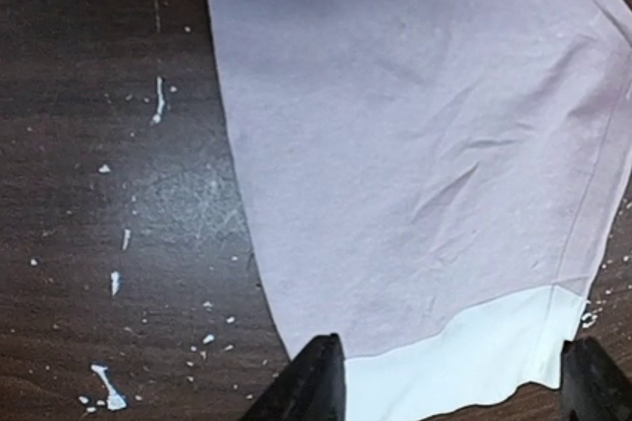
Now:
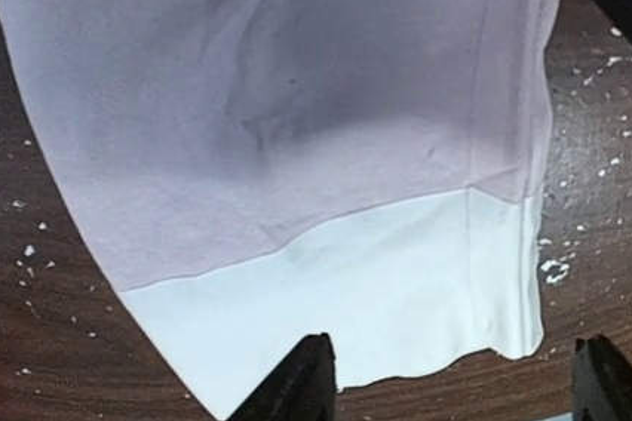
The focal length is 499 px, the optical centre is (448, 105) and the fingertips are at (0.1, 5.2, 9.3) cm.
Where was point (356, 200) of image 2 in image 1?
[486, 295]
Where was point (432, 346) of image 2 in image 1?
[503, 385]
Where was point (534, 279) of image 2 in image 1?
[577, 331]
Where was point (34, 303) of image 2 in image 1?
[197, 378]
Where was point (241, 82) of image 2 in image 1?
[434, 226]
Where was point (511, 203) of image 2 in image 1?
[579, 296]
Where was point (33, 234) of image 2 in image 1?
[217, 326]
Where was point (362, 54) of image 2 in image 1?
[510, 208]
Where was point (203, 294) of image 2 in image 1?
[378, 366]
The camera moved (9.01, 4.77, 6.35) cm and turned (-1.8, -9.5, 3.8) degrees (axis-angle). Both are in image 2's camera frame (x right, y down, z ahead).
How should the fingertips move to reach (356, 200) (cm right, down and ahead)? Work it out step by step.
Match in image 1: (486, 295)
Lens distortion: small
Corrected for the turn = (486, 295) rotated by (1.8, 9.5, -3.8) degrees = (582, 277)
Shift in x = 582 - 356 = 226 px
Pixels from centre = 582 - 448 = 134 px
Depth = (focal length · move right - pixels from centre · move ahead) / shift = (499 · 9.01 - 134 · 6.35) / 226 = (4495.99 - 850.9) / 226 = 3645.09 / 226 = 16.1 cm
Right of the camera ≈ -3.1 cm
Down from the camera ≈ 3.2 cm
Offset = (right, down, depth) - fingertips = (-3.1, 3.2, 16.1) - (0.1, 5.2, 9.3) = (-3.2, -2.0, 6.8) cm
Between the fingers? no
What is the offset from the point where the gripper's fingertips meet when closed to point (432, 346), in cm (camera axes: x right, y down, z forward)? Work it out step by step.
Match in image 1: (503, 385)
Lens distortion: too large to triangulate
Estimated depth ≈ 18.0 cm
Right of the camera ≈ -0.6 cm
Down from the camera ≈ 9.4 cm
Offset = (right, down, depth) - fingertips = (-0.6, 9.4, 18.0) - (0.1, 5.2, 9.3) = (-0.7, 4.2, 8.7) cm
Between the fingers? no
